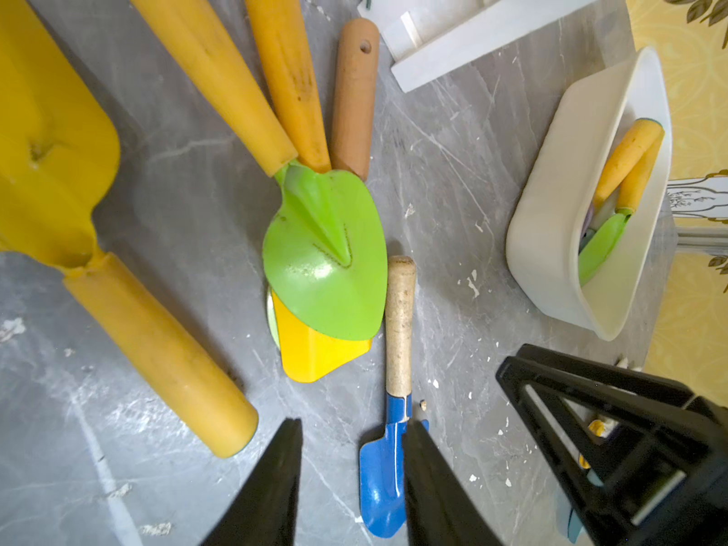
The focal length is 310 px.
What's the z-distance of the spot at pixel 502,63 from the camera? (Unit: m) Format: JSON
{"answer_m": 0.267}
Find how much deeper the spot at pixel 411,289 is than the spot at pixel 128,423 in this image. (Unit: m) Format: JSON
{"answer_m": 0.070}
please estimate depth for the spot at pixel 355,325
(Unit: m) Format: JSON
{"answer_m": 0.181}
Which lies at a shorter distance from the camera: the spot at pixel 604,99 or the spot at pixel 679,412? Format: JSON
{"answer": "spot at pixel 679,412"}
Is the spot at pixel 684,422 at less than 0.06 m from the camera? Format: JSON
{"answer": false}
